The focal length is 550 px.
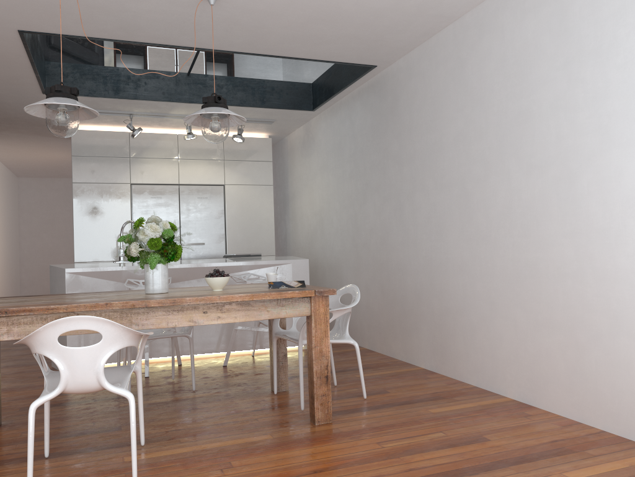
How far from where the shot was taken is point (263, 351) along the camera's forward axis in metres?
5.21

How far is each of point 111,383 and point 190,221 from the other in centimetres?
444

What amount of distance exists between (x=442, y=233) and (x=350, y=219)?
5.38ft

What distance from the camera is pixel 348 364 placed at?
180 inches

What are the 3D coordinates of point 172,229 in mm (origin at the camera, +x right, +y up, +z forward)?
(-844, 52, 3193)

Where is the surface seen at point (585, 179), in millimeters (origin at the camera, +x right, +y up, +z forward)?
(1372, 303, 2814)

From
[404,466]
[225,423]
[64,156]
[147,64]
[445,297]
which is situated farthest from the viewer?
[64,156]

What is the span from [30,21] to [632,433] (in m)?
4.21

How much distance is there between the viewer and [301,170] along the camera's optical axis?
691 centimetres

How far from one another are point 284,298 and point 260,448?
76 cm

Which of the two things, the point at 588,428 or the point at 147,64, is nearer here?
the point at 588,428

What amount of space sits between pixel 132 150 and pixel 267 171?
1676 millimetres

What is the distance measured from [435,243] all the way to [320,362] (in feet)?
5.09

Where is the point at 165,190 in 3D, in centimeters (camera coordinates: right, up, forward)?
(-185, 58, 670)

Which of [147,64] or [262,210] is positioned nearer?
[147,64]

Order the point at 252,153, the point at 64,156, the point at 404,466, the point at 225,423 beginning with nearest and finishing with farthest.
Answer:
the point at 404,466 → the point at 225,423 → the point at 252,153 → the point at 64,156

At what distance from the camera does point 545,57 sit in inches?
120

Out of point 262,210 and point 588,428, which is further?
point 262,210

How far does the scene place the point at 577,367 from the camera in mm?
2893

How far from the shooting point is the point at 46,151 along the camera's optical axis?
7916mm

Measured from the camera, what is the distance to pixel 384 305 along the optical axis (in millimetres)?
4893

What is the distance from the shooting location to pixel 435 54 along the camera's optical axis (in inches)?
160

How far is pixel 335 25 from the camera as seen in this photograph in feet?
12.5
